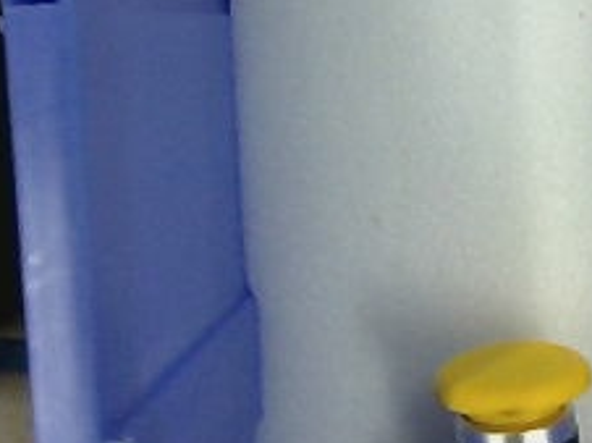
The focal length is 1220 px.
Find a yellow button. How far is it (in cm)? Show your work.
Pixel: (509, 386)
Opposite edges: (438, 386), (588, 386)
Apparent size = 588 - 438 = 150 px
Physical size ≈ 3.5 cm
Depth = focal length × physical size / apparent size = 1220 × 3.5 / 150 = 28.5 cm
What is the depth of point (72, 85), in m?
0.20
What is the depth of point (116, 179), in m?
0.22
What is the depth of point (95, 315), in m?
0.21
